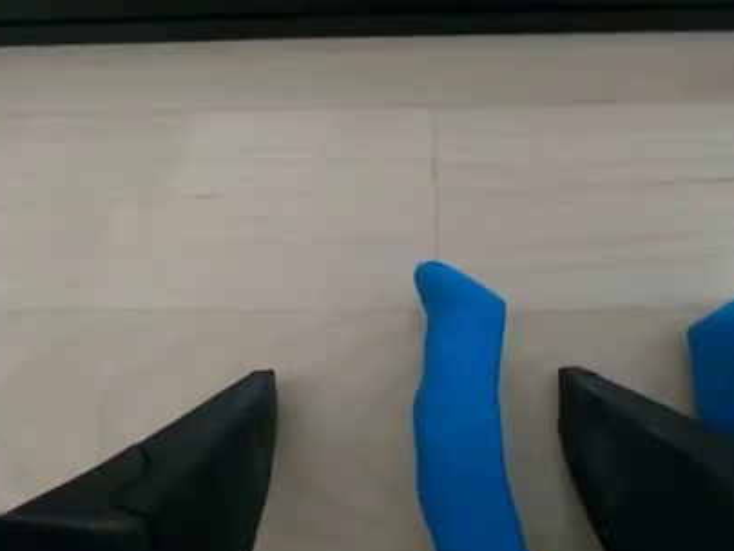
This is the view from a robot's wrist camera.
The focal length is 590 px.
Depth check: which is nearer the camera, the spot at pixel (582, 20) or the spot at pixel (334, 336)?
The spot at pixel (334, 336).
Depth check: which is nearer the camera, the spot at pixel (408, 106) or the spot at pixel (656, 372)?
The spot at pixel (656, 372).
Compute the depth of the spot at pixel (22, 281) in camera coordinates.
11.5 cm.
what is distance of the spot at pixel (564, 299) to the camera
10.5 cm.
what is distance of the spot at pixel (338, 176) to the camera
11.8 cm.
